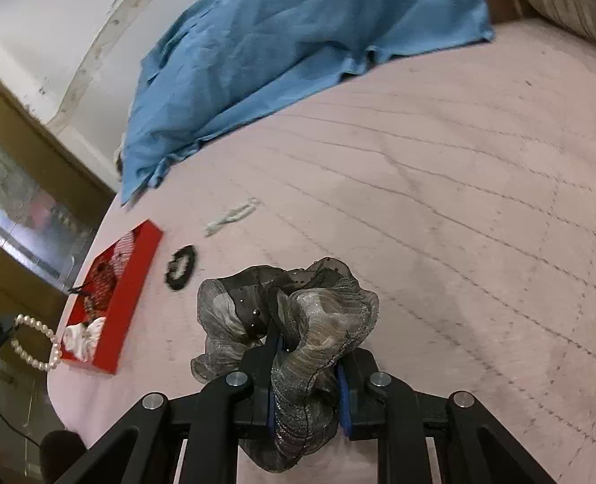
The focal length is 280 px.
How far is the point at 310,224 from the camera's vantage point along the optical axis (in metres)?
0.230

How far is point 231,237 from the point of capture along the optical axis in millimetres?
284

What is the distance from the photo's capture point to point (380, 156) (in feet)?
0.762

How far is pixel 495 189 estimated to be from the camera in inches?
5.86

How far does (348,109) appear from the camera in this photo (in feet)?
1.041

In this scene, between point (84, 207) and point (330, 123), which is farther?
point (84, 207)

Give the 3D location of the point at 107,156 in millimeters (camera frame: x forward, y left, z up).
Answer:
(1135, 990, 453)

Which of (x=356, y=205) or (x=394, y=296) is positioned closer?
(x=394, y=296)

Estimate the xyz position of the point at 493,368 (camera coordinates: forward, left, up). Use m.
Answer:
(0.096, -0.093, -0.059)

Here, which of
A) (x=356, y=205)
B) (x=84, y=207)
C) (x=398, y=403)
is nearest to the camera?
(x=398, y=403)

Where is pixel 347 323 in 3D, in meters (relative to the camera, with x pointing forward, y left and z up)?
(0.091, -0.017, -0.028)

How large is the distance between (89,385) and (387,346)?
1.366 ft

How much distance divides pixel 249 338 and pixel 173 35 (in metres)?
0.951

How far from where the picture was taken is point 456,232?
15.1 cm

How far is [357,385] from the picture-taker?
0.244 ft

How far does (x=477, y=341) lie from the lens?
0.358ft

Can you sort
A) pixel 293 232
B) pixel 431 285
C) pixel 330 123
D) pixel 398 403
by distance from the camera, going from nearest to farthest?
pixel 398 403, pixel 431 285, pixel 293 232, pixel 330 123

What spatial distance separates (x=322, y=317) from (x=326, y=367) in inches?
0.68

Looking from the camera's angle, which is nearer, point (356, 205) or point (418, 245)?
point (418, 245)

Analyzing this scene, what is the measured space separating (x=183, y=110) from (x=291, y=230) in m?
0.484

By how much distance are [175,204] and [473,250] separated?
44.5cm

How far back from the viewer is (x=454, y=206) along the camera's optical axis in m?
0.162

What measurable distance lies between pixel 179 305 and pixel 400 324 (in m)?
0.220
